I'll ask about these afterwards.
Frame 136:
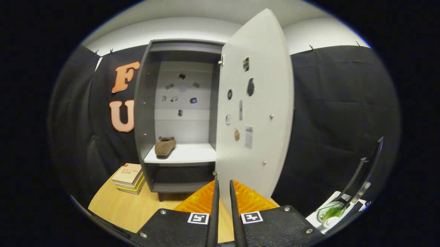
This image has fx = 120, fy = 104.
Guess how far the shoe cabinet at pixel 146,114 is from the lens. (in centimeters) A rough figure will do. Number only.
50
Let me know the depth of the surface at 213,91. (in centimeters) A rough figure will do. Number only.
70
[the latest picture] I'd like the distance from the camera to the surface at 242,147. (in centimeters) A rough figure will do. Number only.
33
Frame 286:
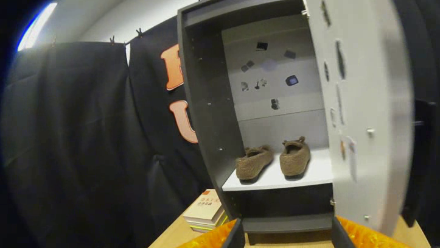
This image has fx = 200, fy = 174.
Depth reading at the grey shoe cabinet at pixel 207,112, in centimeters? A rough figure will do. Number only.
60
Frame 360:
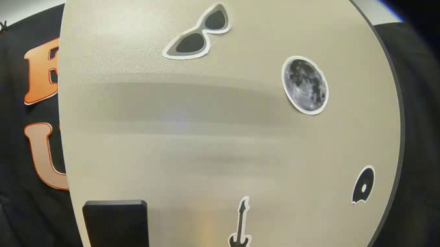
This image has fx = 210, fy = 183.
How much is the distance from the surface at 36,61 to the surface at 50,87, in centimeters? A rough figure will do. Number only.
18
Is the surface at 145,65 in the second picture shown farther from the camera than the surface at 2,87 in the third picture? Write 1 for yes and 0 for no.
1
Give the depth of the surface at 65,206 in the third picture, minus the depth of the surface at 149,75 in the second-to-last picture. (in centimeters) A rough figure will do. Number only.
-68
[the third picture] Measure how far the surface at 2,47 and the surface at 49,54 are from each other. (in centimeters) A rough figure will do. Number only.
37
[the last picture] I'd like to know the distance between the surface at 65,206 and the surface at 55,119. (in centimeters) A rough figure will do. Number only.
39
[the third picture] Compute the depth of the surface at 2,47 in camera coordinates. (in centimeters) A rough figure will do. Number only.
56
